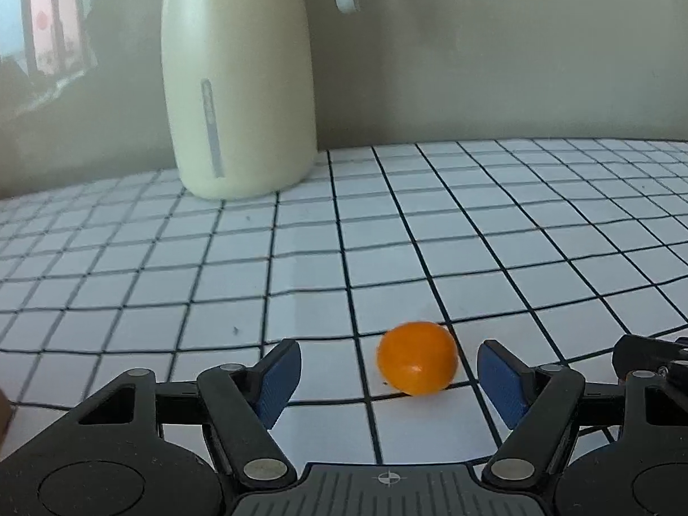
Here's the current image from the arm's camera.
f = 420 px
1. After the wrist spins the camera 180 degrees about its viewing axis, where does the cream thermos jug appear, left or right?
right
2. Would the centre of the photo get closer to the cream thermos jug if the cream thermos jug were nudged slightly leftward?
no
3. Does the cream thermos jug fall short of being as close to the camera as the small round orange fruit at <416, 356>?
yes
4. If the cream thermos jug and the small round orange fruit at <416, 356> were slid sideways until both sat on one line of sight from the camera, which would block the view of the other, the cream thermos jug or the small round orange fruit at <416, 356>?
the small round orange fruit
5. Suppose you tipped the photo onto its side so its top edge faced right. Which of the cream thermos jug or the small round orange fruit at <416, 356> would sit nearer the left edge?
the small round orange fruit
